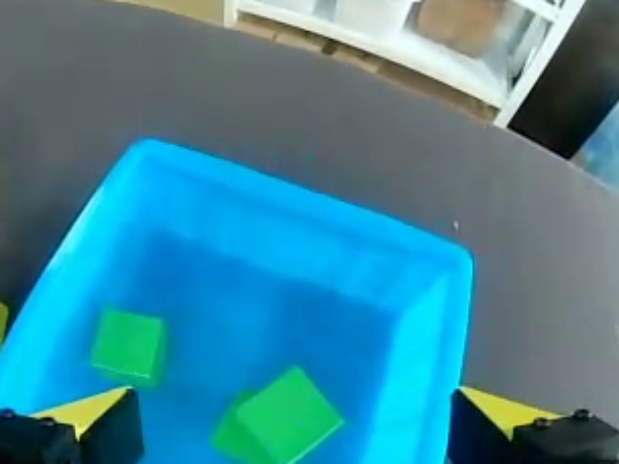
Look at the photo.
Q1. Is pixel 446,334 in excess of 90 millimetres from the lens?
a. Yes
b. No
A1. a

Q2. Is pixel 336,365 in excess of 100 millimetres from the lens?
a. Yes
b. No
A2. a

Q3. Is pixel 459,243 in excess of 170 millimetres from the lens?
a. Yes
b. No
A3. a

